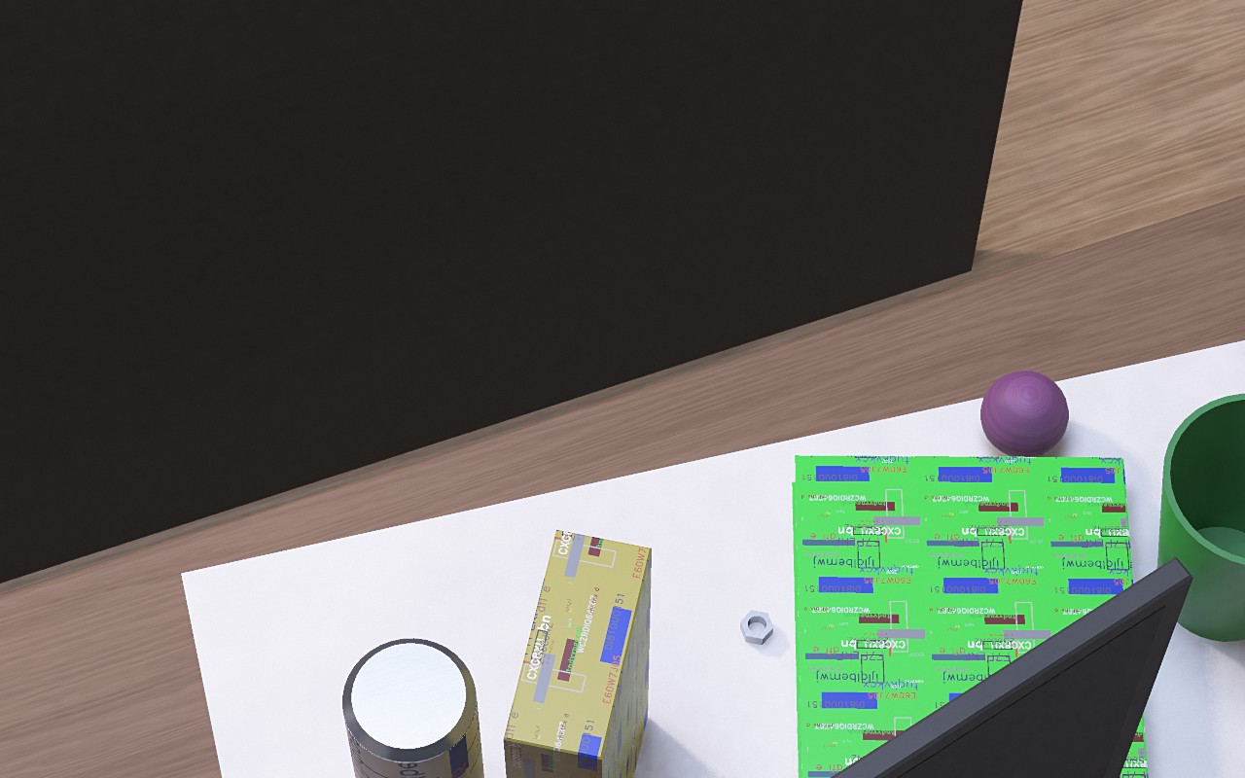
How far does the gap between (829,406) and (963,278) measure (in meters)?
0.837

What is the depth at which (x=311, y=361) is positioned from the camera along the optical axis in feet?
6.813

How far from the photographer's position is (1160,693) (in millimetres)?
1409

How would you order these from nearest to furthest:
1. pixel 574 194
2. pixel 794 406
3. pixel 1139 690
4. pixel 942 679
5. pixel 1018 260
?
pixel 1139 690 → pixel 942 679 → pixel 794 406 → pixel 574 194 → pixel 1018 260

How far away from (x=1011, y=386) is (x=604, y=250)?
0.682m

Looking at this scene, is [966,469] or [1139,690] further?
[966,469]

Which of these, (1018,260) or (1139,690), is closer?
(1139,690)

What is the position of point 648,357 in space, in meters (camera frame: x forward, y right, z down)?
(2.238, 0.018, -0.022)

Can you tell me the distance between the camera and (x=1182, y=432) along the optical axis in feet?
4.450

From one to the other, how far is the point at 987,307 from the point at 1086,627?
0.604m

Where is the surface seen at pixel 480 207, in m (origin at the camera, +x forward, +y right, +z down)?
(1.990, -0.088, -0.112)

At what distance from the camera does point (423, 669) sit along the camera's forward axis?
1268mm

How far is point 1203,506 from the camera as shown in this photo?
1428 mm

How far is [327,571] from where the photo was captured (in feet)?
4.714

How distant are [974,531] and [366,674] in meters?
0.301

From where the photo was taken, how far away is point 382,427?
2186mm

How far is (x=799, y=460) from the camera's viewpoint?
1434 millimetres
